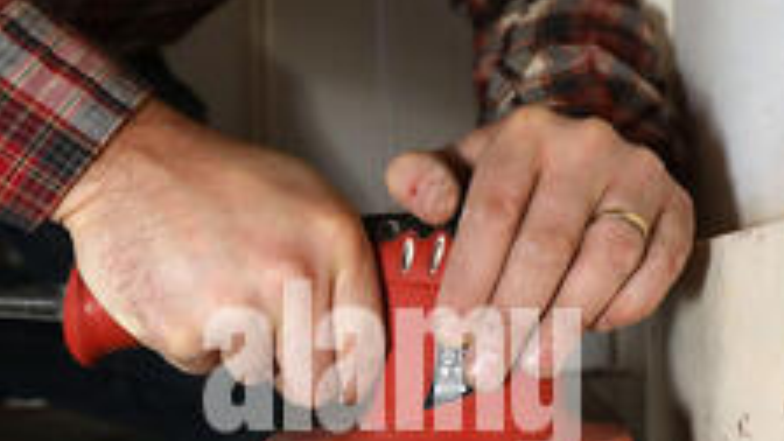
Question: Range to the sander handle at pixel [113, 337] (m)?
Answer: ~0.534 m

